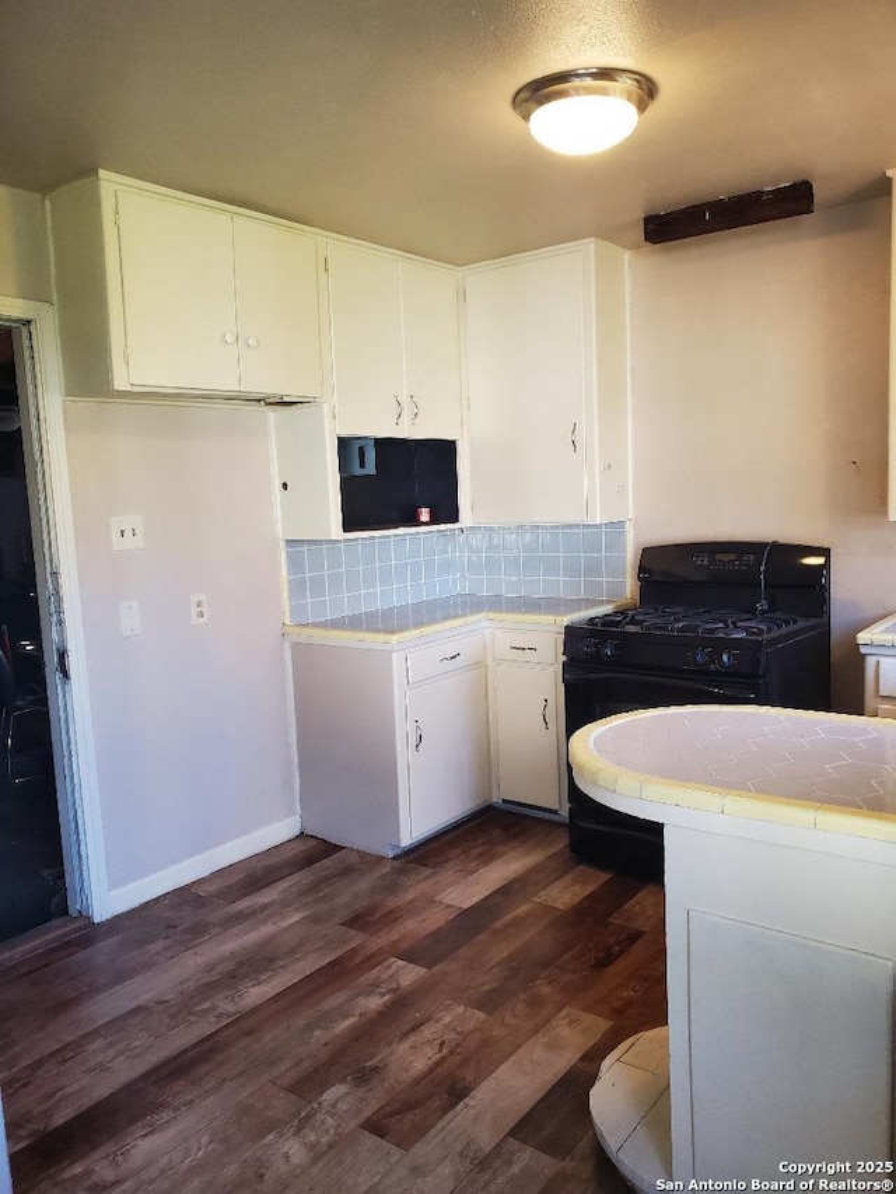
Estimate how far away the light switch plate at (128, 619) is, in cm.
321.7
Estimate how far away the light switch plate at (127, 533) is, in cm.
319.7
